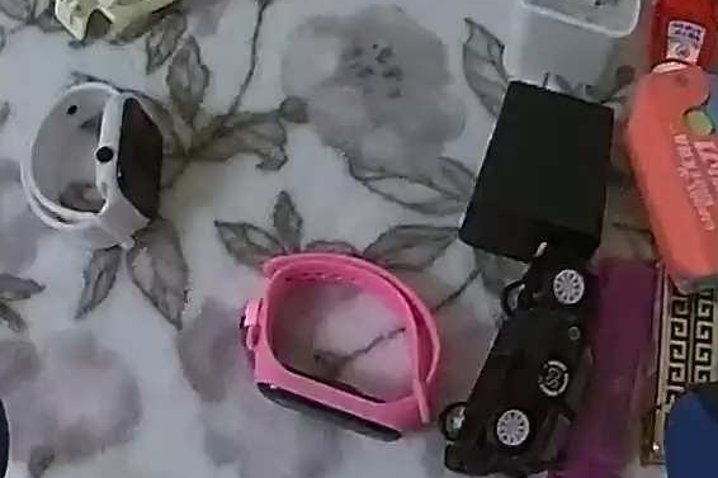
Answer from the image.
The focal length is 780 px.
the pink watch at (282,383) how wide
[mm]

It measures about 60 mm.

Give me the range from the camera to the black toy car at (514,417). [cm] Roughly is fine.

Looks like 20 cm.

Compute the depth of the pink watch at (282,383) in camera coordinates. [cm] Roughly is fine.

The depth is 22 cm.

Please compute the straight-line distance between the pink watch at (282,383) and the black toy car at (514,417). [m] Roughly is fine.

That's roughly 0.07 m.

